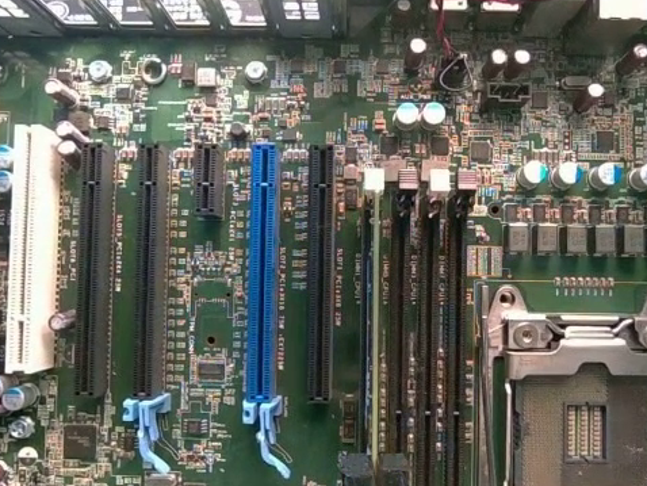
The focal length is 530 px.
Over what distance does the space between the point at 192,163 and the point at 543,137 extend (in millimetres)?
131

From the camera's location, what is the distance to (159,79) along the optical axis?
0.205m

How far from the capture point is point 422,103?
7.87 inches

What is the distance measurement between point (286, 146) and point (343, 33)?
47 mm

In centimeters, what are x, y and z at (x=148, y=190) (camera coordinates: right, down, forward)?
(-6.3, -1.9, 19.5)

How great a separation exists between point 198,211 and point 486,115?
0.112 m

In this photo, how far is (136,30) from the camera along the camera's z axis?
205 millimetres

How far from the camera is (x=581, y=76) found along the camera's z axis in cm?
19.7

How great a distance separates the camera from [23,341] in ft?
0.611

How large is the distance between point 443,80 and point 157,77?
106 millimetres

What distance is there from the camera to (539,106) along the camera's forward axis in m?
0.196

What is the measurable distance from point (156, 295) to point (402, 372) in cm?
9.2

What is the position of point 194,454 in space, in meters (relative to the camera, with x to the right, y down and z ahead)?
(-0.047, 0.077, 0.194)

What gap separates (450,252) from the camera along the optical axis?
7.57 inches

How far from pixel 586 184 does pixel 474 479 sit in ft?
0.380

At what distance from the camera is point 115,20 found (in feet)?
0.650

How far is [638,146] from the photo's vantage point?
0.194 metres

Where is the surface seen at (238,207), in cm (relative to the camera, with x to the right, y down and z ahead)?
(-3.1, -1.3, 20.1)
